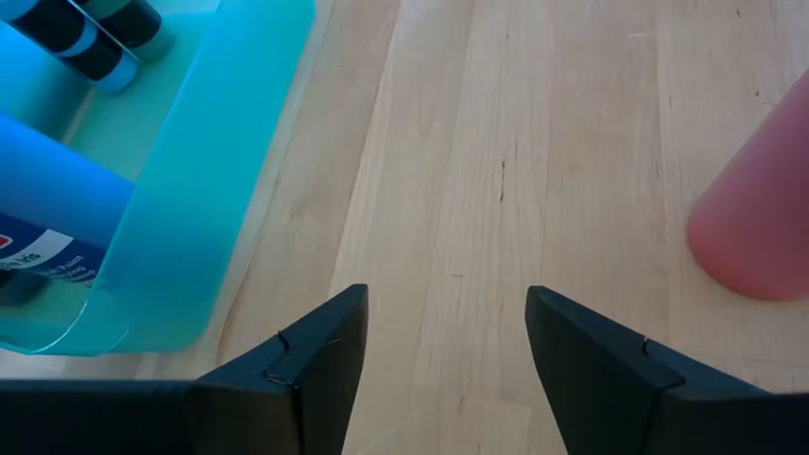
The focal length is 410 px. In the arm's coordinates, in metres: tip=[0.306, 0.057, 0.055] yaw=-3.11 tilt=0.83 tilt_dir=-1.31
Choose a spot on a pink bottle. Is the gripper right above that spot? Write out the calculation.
Pink bottle: pixel (759, 215)
Spot straight below the gripper: (472, 345)
Gap right in the image ≈ 0.090 m
Gap up in the image ≈ 0.025 m
Image right, in the arm's axes = (cos(yaw), sin(yaw)) = (cos(-3.11), sin(-3.11)) = (-1.000, -0.032)
Image up, in the arm's axes = (-sin(yaw), cos(yaw)) = (0.032, -1.000)
Move = gap right * image right + gap up * image up = 0.090 * (-1.000, -0.032) + 0.025 * (0.032, -1.000) = (-0.089, -0.028) m
Target = tip + move = (0.306, 0.057) + (-0.089, -0.028) = (0.217, 0.029) m
Distance to move = sqrt((-0.089)^2 + (-0.028)^2) = 0.093 m
Lined up (within 0.02 m)? 0.093 >= 0.02, so no
